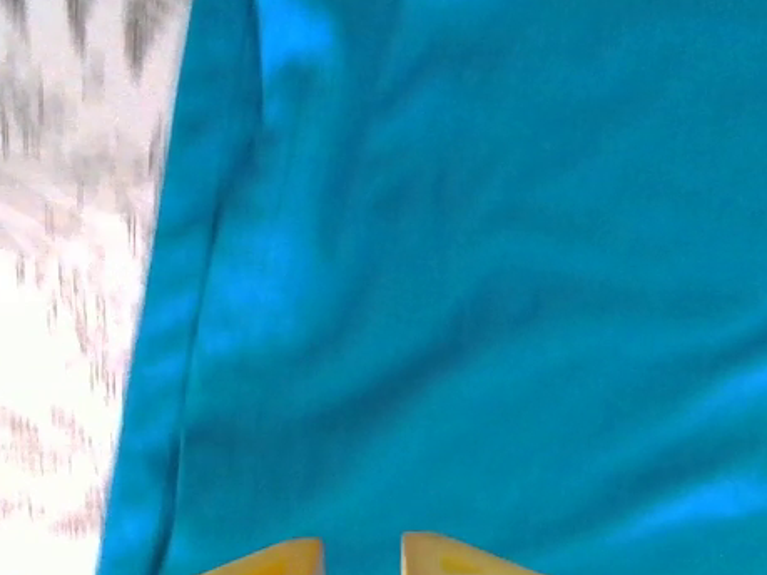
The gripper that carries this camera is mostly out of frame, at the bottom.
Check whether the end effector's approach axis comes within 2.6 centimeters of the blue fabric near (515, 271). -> Nope
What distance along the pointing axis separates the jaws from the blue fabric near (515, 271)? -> 10.3 centimeters
